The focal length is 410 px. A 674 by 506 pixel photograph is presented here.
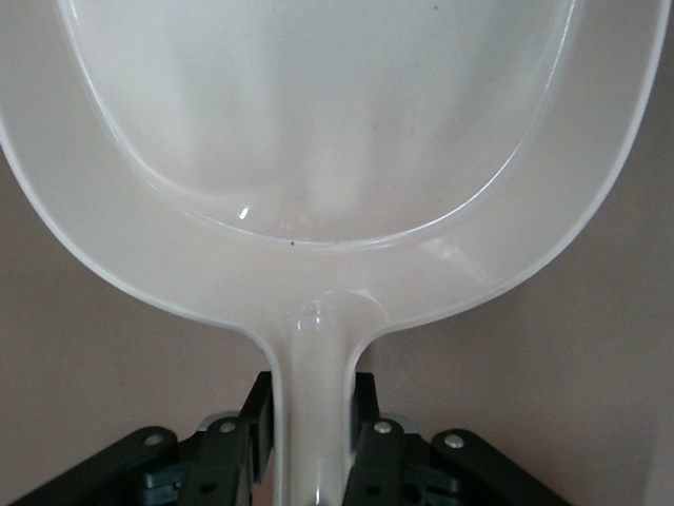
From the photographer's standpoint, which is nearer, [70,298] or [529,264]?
[529,264]

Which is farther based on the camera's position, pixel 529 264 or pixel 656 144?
pixel 656 144

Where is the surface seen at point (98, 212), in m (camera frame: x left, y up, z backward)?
(0.089, 0.017, -0.149)

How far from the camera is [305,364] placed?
145mm

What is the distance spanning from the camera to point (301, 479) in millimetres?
142

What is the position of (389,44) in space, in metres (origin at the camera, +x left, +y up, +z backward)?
(-0.020, 0.086, -0.165)

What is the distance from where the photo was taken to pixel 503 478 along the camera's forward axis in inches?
3.74

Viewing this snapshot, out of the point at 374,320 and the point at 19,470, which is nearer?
the point at 374,320

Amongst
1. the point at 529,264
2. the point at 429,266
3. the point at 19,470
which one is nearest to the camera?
the point at 529,264

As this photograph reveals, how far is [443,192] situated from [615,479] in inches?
8.62

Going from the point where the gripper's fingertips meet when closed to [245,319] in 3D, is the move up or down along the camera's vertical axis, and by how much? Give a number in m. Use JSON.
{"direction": "up", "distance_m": 0.041}

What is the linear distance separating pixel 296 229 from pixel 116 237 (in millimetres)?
73

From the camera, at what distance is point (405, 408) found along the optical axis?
0.24 meters

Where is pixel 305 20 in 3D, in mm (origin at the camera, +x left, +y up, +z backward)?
(14, 95, -163)

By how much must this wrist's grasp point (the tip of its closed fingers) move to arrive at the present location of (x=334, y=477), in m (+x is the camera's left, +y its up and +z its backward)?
(-0.008, -0.014, 0.023)

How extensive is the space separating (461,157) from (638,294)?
0.13 meters

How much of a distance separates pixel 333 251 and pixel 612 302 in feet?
0.50

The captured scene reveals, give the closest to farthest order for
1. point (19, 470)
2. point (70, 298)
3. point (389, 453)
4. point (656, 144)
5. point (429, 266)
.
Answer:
1. point (389, 453)
2. point (429, 266)
3. point (656, 144)
4. point (70, 298)
5. point (19, 470)

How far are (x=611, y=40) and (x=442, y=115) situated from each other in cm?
6.2

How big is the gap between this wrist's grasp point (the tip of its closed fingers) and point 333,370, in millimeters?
32

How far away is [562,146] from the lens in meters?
0.15

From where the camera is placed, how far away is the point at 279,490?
139mm

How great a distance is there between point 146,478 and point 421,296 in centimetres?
10.0

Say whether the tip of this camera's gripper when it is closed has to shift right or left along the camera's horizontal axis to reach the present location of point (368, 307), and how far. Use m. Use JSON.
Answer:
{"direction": "right", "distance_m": 0.021}

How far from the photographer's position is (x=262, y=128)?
176 mm

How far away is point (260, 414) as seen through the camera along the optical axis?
0.427 ft

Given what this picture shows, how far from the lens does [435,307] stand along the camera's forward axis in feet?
0.46
